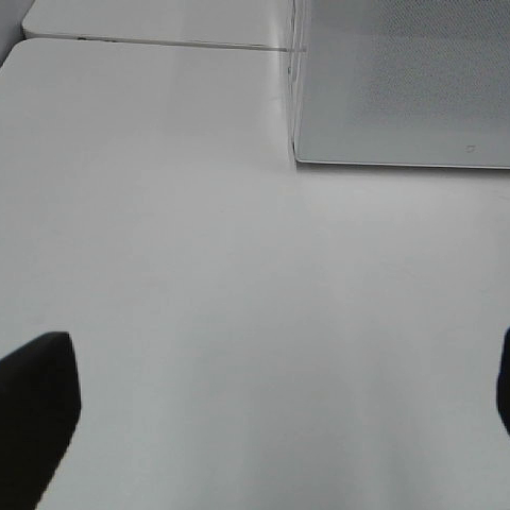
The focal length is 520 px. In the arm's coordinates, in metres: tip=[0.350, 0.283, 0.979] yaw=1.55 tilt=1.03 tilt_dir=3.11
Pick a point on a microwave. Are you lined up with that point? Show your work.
Microwave: at (464, 84)
Where the gripper would land if it went straight down: below the image
Error right in the image ~ 0.150 m
Error up in the image ~ 0.319 m
Image right, in the arm's axes = (cos(yaw), sin(yaw)) = (cos(1.55), sin(1.55)) = (0.021, 1.000)
Image up, in the arm's axes = (-sin(yaw), cos(yaw)) = (-1.000, 0.021)
Move = error right * image right + error up * image up = 0.150 * (0.021, 1.000) + 0.319 * (-1.000, 0.021) = (-0.316, 0.157) m
New position = tip + move = (0.350, 0.283) + (-0.316, 0.157) = (0.034, 0.440) m
Length of the move = sqrt((-0.316)**2 + 0.157**2) = 0.353 m
Lined up (within 0.02 m)? 0.353 >= 0.02, so no
